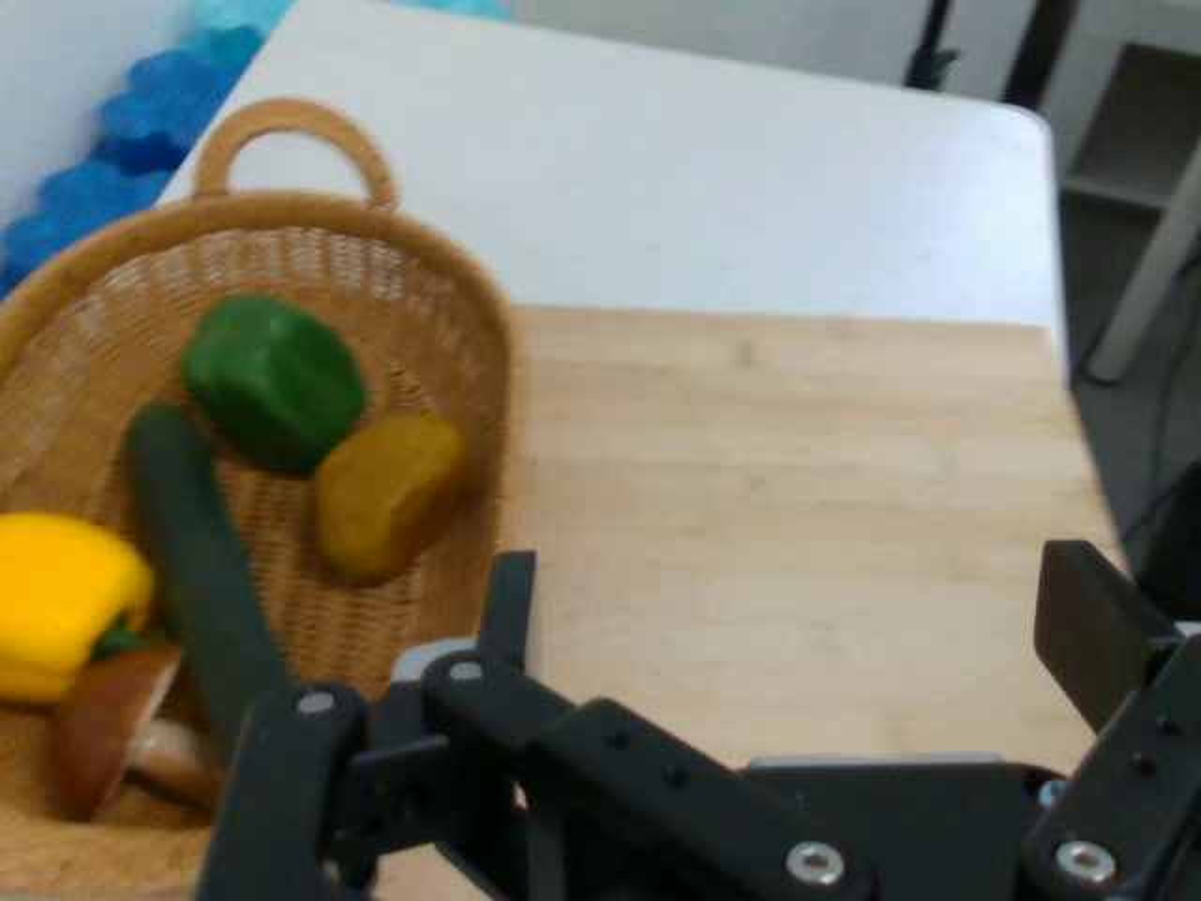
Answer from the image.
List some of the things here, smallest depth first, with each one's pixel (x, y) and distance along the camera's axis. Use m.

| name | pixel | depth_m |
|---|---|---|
| brown mushroom | [106, 727] | 0.439 |
| yellow bell pepper | [64, 580] | 0.471 |
| green cucumber | [199, 562] | 0.497 |
| brown potato | [395, 485] | 0.533 |
| green bell pepper | [280, 383] | 0.545 |
| wooden cutting board | [751, 535] | 0.598 |
| wicker basket | [100, 333] | 0.617 |
| blue plastic object | [87, 198] | 0.836 |
| blue plastic object | [171, 98] | 0.918 |

